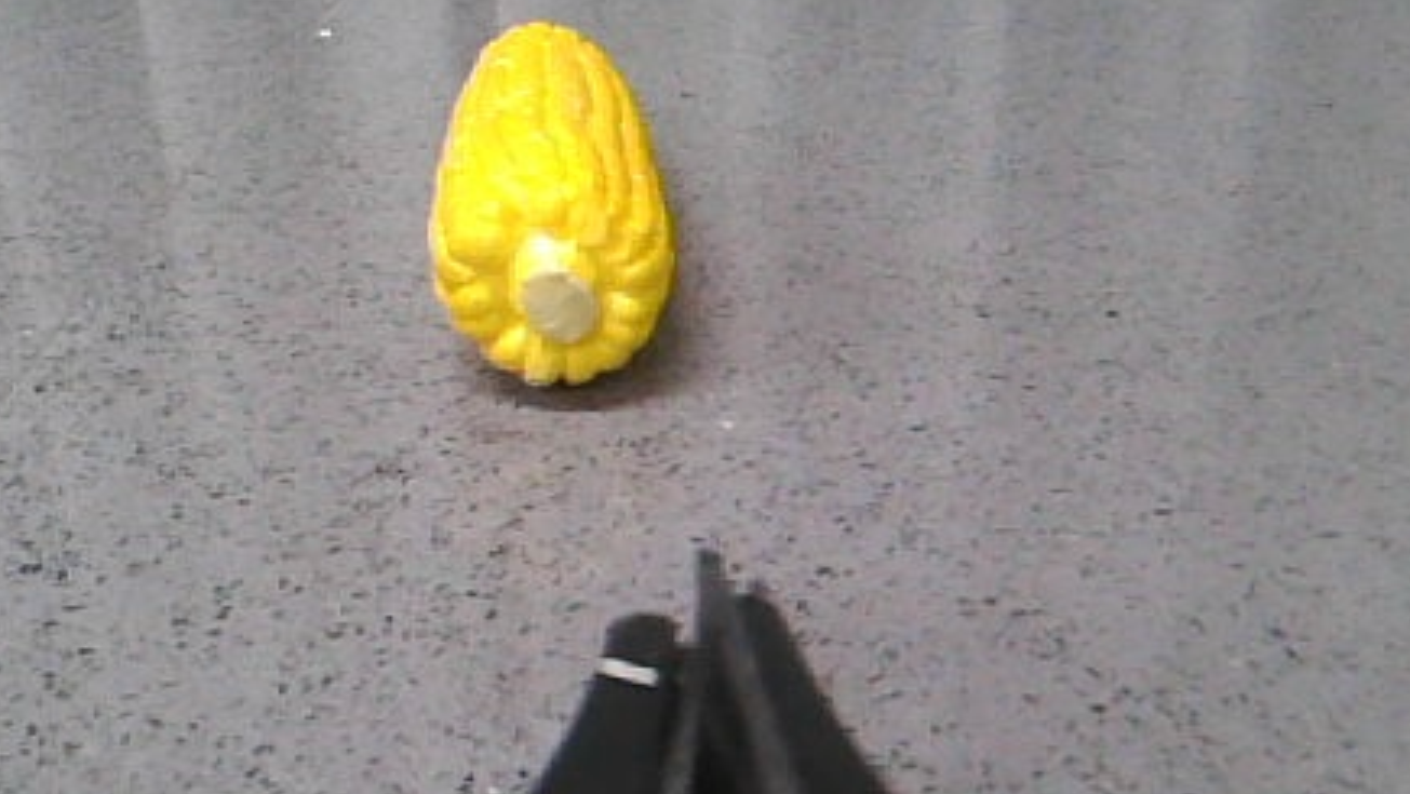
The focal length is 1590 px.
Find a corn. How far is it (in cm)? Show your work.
Location: (549, 202)
Endpoints: (432, 219), (667, 190)
Size in the image = sqrt((667 - 432)**2 + (219 - 190)**2) = 237 px
Actual size ~ 5.0 cm
Depth = focal length * actual size / size in the image = 1590 * 5.0 / 237 = 33.5 cm
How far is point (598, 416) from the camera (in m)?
0.321
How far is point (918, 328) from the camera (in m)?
0.357
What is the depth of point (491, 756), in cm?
23.3
